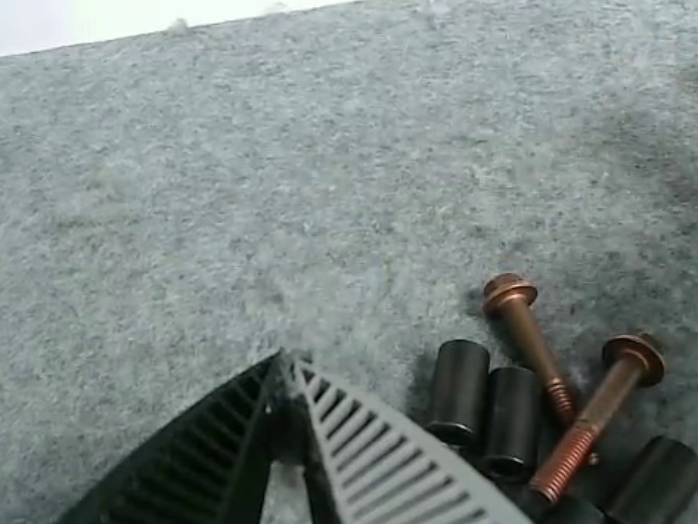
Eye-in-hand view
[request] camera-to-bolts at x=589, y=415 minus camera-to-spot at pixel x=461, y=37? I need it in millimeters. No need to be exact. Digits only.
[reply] -192
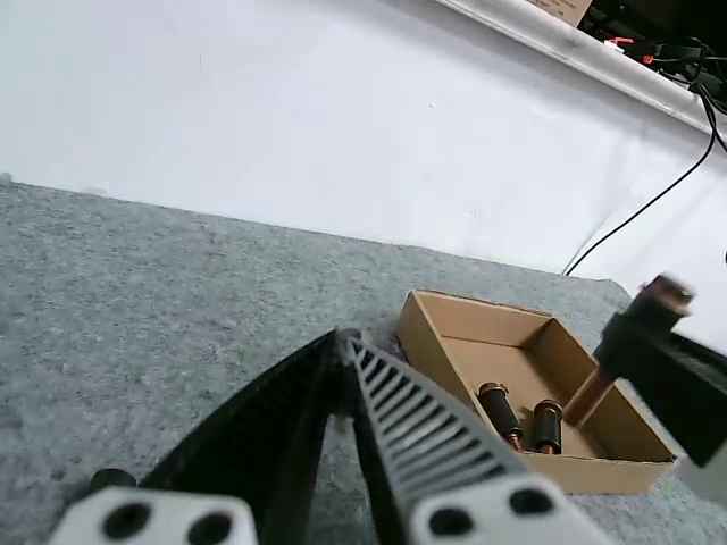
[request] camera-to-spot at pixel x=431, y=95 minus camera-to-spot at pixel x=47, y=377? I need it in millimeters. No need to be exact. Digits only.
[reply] 235
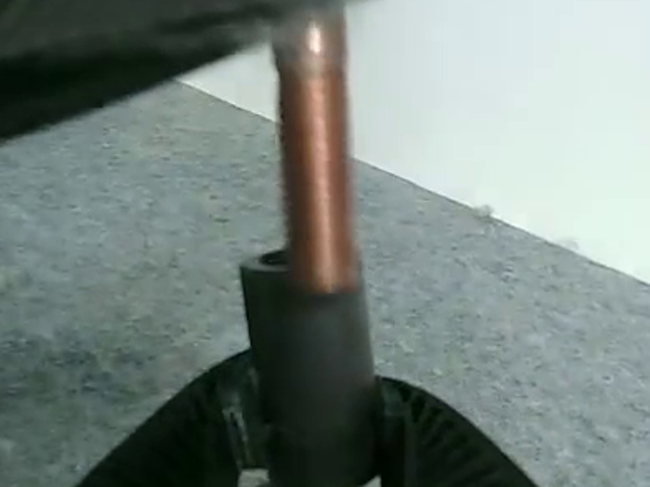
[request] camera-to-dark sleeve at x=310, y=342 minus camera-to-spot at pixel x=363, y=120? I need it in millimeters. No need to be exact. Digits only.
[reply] -453
